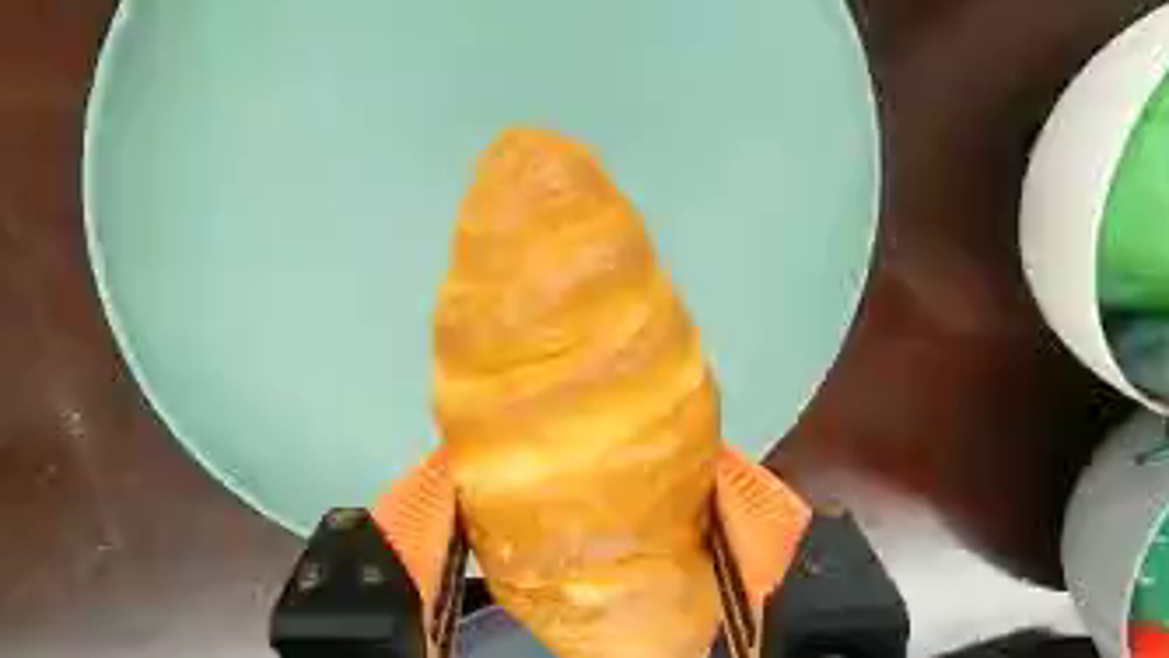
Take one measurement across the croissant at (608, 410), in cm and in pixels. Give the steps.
Real span ≈ 5.8 cm
Opposite edges: (435, 413), (715, 409)
Span in the image = √((715 − 435)² + (413 − 409)²) = 280 px
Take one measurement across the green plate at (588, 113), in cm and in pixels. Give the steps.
Real span ≈ 24.2 cm
Opposite edges: (85, 199), (861, 67)
Span in the image = √((861 − 85)² + (199 − 67)²) = 787 px
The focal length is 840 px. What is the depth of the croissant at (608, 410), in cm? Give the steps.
Distance = focal length × real span / span in the image = 840 × 5.8 / 280 = 17.4 cm
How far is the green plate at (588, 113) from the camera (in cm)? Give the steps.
Distance = focal length × real span / span in the image = 840 × 24.2 / 787 = 25.8 cm
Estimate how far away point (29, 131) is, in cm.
23.7
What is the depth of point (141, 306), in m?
0.248
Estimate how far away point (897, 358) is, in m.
0.347
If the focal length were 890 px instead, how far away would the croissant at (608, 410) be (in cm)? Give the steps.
Distance = focal length × real span / span in the image = 890 × 5.8 / 280 = 18.4 cm
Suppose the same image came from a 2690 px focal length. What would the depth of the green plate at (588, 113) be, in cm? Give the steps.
Distance = focal length × real span / span in the image = 2690 × 24.2 / 787 = 82.7 cm
